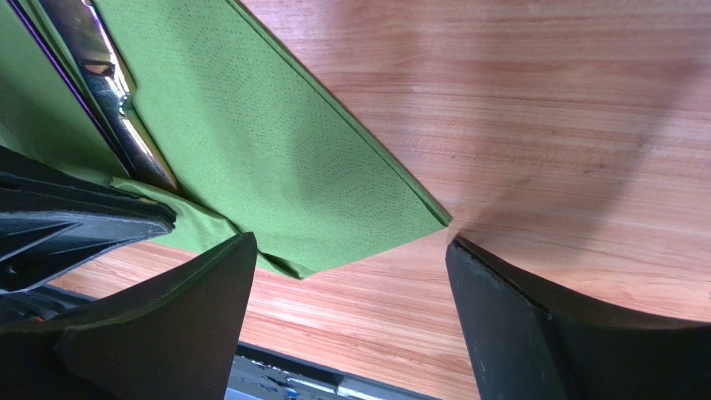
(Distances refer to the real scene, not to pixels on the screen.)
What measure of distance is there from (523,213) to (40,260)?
21.7 cm

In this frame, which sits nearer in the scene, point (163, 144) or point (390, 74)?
point (390, 74)

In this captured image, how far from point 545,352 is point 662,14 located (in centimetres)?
7.4

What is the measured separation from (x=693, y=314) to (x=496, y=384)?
90mm

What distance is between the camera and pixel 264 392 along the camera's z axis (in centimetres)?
41.7

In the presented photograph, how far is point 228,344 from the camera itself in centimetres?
11.8

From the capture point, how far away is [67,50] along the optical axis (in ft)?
0.447

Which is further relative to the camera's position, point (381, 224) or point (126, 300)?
point (381, 224)

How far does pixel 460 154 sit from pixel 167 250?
0.207 m

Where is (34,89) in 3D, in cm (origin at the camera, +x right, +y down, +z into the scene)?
(-14.1, -4.9, 16.3)

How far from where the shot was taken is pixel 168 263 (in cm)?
26.1

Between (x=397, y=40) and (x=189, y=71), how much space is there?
7.4cm

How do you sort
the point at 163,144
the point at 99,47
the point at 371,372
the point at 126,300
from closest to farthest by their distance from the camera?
the point at 126,300, the point at 99,47, the point at 163,144, the point at 371,372

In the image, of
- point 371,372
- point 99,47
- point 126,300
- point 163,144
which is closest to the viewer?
point 126,300

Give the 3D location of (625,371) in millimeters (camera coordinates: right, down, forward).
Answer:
(40, 25, 55)

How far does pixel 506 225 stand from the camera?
0.134m

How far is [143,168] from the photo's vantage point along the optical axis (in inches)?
6.89

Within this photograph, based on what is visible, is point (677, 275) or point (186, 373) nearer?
point (186, 373)

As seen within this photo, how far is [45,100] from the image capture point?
0.167 m

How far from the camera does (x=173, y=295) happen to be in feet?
0.286

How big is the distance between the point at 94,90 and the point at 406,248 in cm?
14.0

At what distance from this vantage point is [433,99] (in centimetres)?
10.8

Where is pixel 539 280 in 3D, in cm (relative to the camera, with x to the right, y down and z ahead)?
(4.6, 2.0, 9.5)
